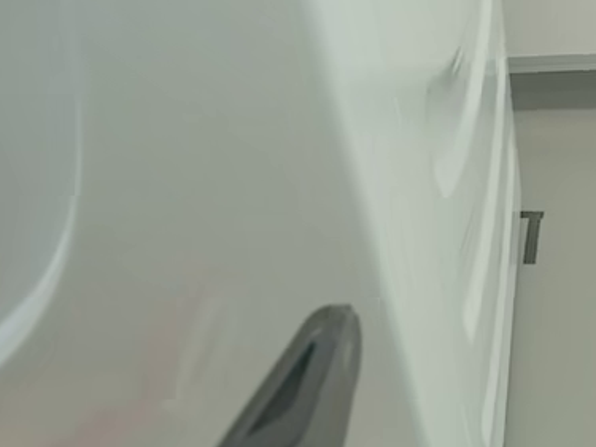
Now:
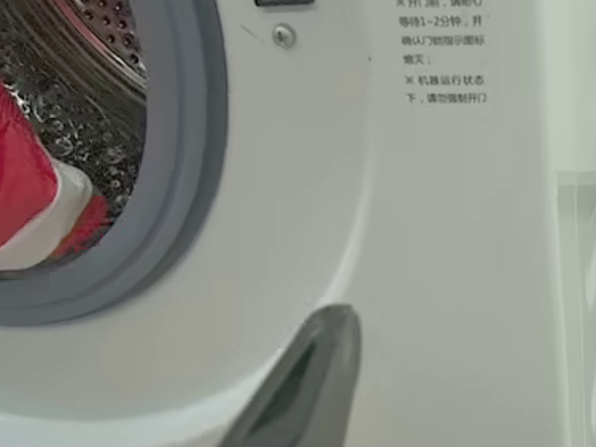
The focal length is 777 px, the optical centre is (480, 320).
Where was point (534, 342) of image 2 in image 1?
[336, 234]
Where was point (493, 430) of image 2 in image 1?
hidden
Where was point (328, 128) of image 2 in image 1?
out of view
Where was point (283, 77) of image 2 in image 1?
out of view
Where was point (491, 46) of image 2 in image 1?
out of view
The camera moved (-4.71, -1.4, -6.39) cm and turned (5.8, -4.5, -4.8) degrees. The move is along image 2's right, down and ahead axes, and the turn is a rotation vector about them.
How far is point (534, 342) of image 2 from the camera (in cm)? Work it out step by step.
In image 1: (336, 234)
Lens distortion: small
Without the rotation = (336, 234) rotated by (-5.8, 4.5, 4.8) degrees = (403, 304)
Disparity in x = 403 - 534 = -131 px
Pixels from centre = 403 - 480 = -77 px
Depth = (focal length * move right - pixels from centre * move ahead) / disparity = (777 * (-4.71) - (-77) * (-6.39)) / (-131) = (-3659.67 - 492.03) / (-131) = -4151.7 / (-131) = 31.7 cm
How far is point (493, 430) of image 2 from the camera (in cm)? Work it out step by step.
In image 1: hidden, so can't triangulate
Depth by eye ≈ 35.0 cm
